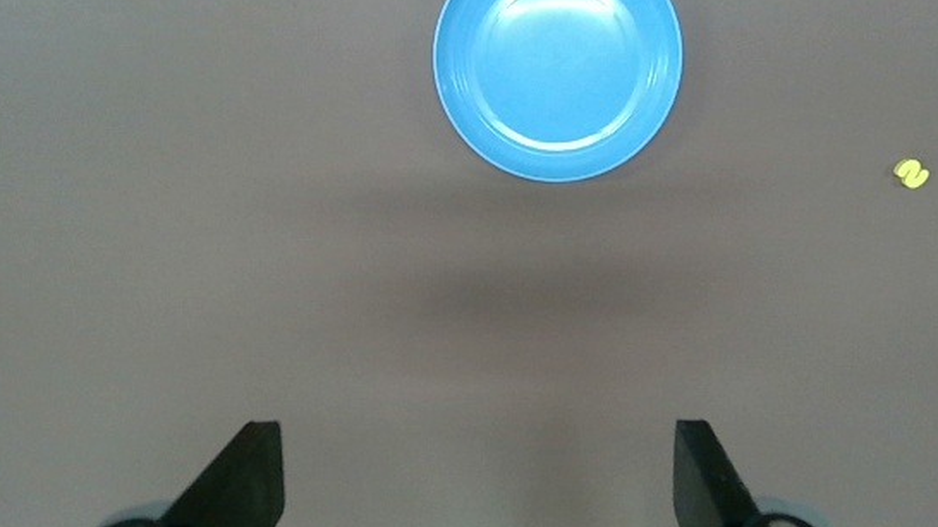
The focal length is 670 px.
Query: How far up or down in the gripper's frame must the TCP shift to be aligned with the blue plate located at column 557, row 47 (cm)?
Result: Up by 14.0 cm
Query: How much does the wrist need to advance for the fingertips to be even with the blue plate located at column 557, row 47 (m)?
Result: 0.393 m
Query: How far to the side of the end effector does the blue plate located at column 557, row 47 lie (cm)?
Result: Right by 3.8 cm
